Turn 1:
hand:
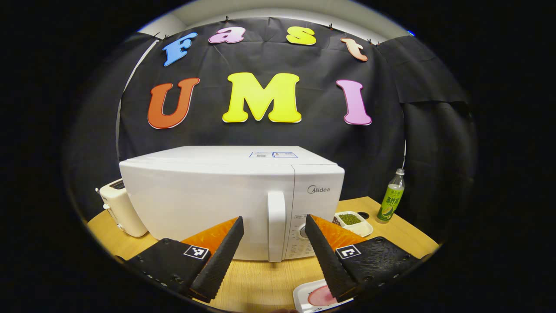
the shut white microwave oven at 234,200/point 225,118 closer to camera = The shut white microwave oven at 234,200
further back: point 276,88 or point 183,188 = Point 276,88
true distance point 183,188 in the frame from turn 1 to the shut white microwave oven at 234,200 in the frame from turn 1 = 7.5 cm
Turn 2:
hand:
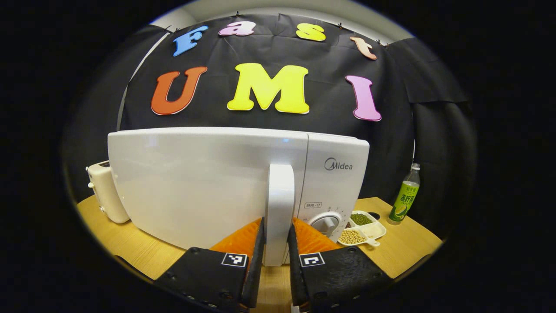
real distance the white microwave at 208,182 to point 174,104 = 59.5 cm
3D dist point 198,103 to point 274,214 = 59.5 cm
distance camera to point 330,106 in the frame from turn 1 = 56.9 cm
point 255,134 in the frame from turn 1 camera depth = 56.4 cm
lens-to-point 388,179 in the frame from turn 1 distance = 65.1 cm
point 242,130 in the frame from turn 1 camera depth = 55.6 cm
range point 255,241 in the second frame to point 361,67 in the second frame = 92.2 cm
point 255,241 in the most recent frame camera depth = 9.0 cm
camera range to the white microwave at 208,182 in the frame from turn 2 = 12.7 cm
